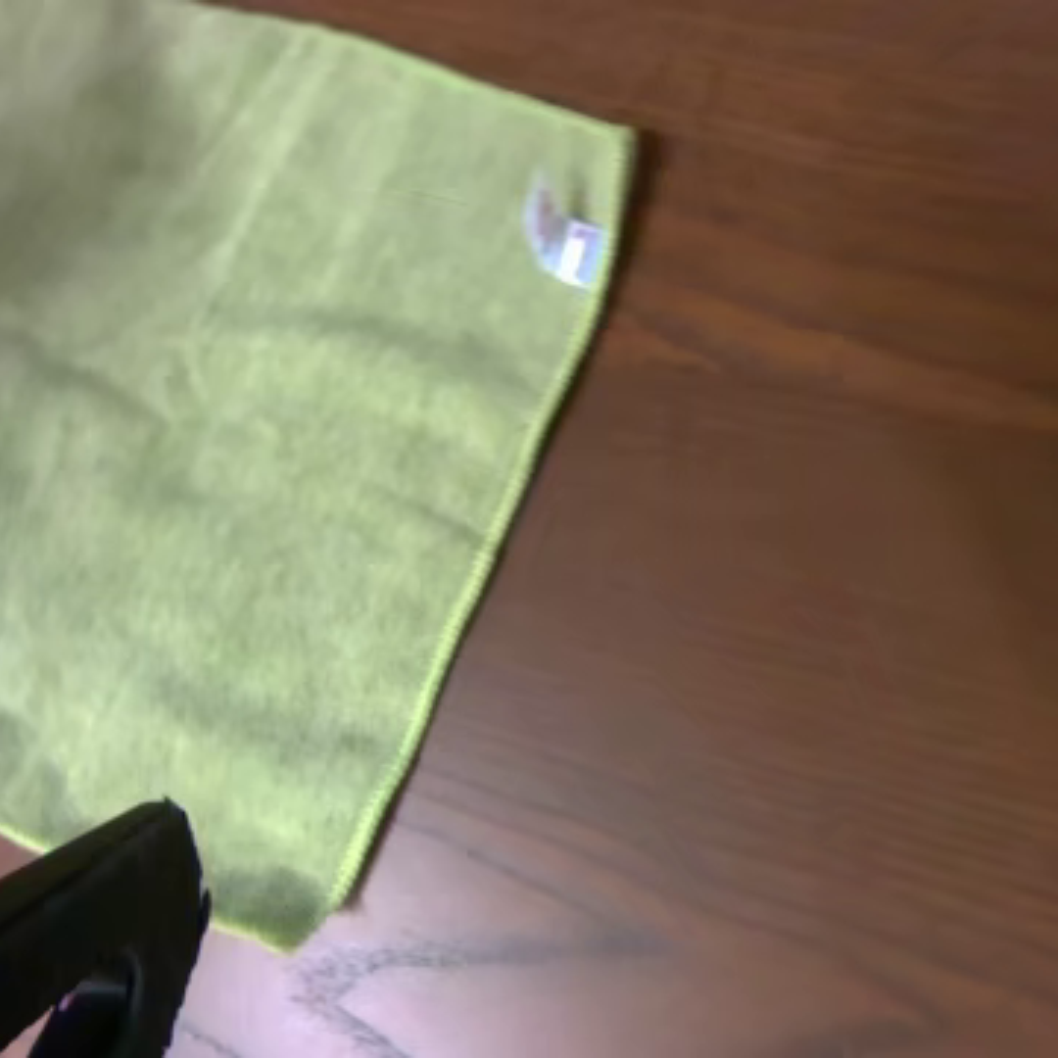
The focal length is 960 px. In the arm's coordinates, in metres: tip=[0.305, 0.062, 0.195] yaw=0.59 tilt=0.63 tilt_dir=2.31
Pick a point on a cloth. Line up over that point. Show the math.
Cloth: at (163, 351)
Going straight down, the gripper lands at: (722, 764)
Gap right in the picture ~ -0.198 m
Gap up in the picture ~ 0.142 m
Picture right, in the arm's axes = (cos(yaw), sin(yaw)) = (cos(0.59), sin(0.59)) = (0.831, 0.556)
Picture up, in the arm's axes = (-sin(yaw), cos(yaw)) = (-0.556, 0.831)
Move = gap right * picture right + gap up * picture up = -0.198 * (0.831, 0.556) + 0.142 * (-0.556, 0.831) = (-0.243, 0.008) m
New position = tip + move = (0.305, 0.062) + (-0.243, 0.008) = (0.062, 0.070) m
Distance to move = sqrt((-0.243)**2 + 0.008**2) = 0.243 m
Lined up to begin with (within 0.02 m)? 0.243 >= 0.02, so no
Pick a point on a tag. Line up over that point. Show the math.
Tag: at (568, 239)
Going straight down, the gripper lands at: (722, 764)
Gap right in the picture ~ -0.050 m
Gap up in the picture ~ 0.177 m
Picture right, in the arm's axes = (cos(yaw), sin(yaw)) = (cos(0.59), sin(0.59)) = (0.831, 0.556)
Picture up, in the arm's axes = (-sin(yaw), cos(yaw)) = (-0.556, 0.831)
Move = gap right * picture right + gap up * picture up = -0.050 * (0.831, 0.556) + 0.177 * (-0.556, 0.831) = (-0.140, 0.119) m
New position = tip + move = (0.305, 0.062) + (-0.140, 0.119) = (0.165, 0.181) m
Distance to move = sqrt((-0.140)**2 + 0.119**2) = 0.184 m
Lined up to begin with (within 0.02 m)? 0.184 >= 0.02, so no
